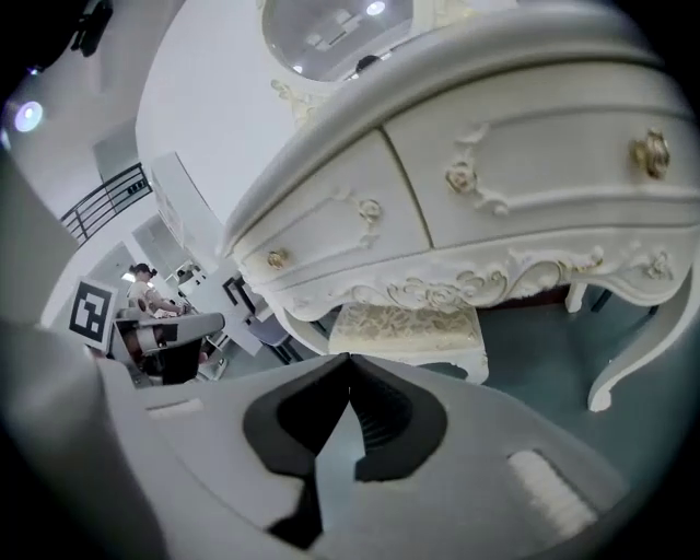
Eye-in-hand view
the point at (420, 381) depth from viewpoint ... 6.9 cm
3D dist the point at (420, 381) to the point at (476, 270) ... 12.2 cm
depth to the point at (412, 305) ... 20.1 cm
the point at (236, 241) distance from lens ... 25.8 cm
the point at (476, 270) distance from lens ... 13.5 cm
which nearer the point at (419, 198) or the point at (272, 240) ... the point at (419, 198)
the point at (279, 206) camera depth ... 18.3 cm
